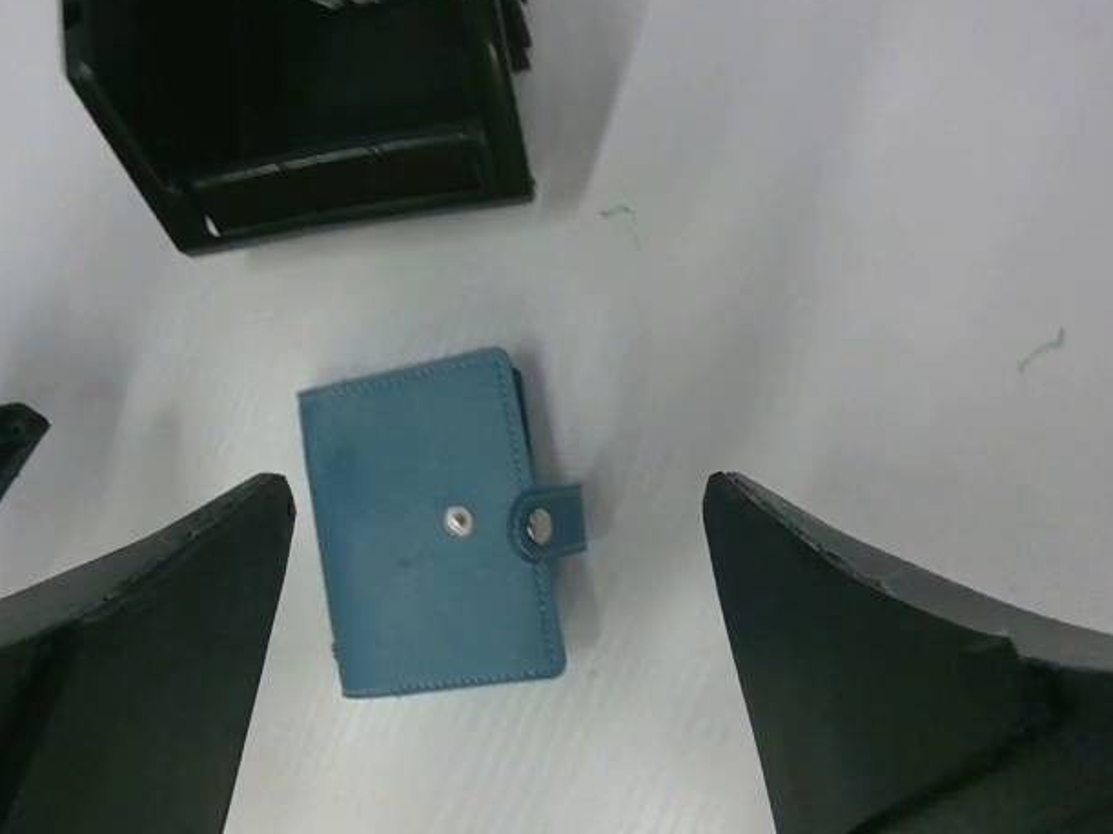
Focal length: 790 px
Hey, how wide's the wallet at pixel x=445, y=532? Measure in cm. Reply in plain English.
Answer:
That'd be about 8.8 centimeters.
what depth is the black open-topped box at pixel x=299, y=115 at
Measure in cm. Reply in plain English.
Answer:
The depth is 28.3 centimeters.
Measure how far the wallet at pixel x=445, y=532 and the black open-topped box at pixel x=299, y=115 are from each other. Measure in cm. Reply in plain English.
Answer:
It's about 15.8 centimeters.
